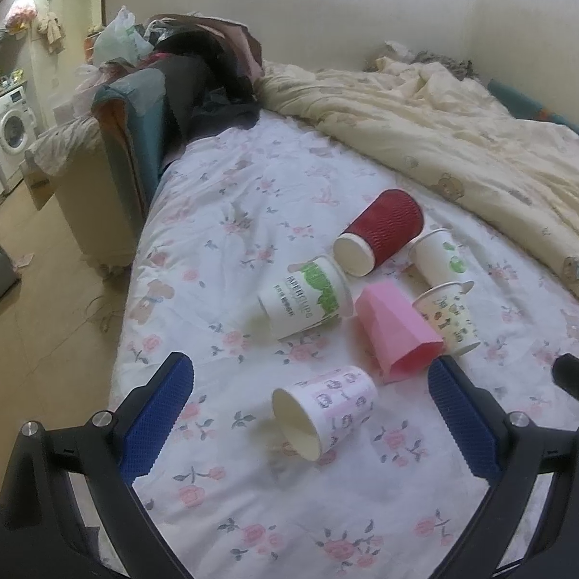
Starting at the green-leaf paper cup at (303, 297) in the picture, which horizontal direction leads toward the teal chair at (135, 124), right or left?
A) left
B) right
A
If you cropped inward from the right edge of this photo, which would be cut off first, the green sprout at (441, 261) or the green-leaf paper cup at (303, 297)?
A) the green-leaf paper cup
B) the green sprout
B
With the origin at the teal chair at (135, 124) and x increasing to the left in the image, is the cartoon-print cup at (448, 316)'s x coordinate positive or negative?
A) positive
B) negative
B
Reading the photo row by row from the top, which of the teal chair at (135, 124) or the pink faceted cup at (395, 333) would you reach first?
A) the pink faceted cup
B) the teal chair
B
